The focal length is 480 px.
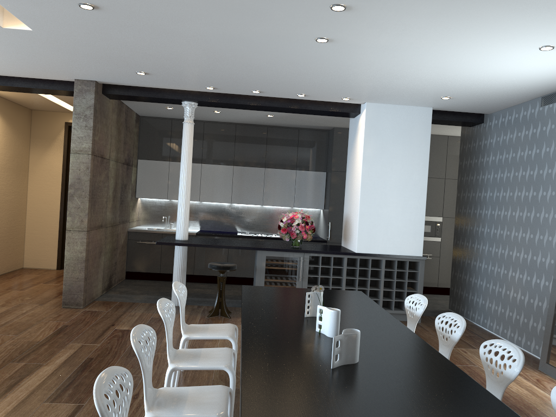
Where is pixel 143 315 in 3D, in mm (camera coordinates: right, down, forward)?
(-1731, 1376, 6178)

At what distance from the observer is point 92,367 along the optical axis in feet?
14.0

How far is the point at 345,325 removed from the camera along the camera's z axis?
3416 mm

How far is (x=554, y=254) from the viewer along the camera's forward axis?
17.2 feet

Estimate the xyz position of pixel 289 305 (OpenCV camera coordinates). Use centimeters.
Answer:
(9, 80, 396)

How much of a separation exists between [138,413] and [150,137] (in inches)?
250

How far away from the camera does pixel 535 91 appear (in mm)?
5435

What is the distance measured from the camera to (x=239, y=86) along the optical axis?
6.11 m

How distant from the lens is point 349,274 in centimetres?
695

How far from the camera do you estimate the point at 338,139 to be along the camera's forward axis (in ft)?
29.0

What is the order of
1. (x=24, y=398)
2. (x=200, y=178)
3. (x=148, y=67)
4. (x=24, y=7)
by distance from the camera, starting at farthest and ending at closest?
(x=200, y=178) → (x=148, y=67) → (x=24, y=7) → (x=24, y=398)

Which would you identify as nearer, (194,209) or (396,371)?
(396,371)

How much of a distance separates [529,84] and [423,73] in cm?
121

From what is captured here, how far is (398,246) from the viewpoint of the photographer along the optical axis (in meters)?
6.64

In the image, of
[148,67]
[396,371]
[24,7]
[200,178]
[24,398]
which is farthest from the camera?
[200,178]

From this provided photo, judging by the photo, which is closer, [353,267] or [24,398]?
[24,398]

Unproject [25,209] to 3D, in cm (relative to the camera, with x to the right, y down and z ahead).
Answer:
(-475, 3, 907)

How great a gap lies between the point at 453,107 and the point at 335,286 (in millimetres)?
2933

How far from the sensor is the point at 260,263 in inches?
258

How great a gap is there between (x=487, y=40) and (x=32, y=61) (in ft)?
15.7

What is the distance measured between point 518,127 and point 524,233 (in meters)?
1.35

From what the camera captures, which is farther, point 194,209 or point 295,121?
point 194,209

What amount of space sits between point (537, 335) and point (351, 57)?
12.3ft
